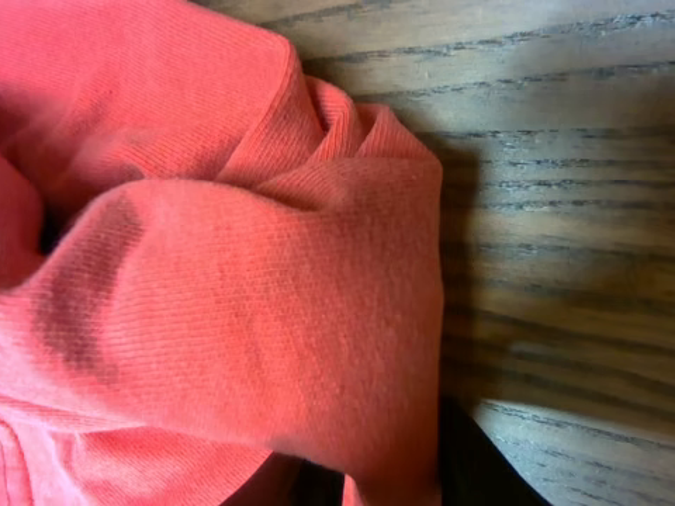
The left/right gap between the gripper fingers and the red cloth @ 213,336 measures 3.1 centimetres left.
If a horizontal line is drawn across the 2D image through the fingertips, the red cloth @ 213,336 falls above it.
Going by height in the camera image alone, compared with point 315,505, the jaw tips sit higher.
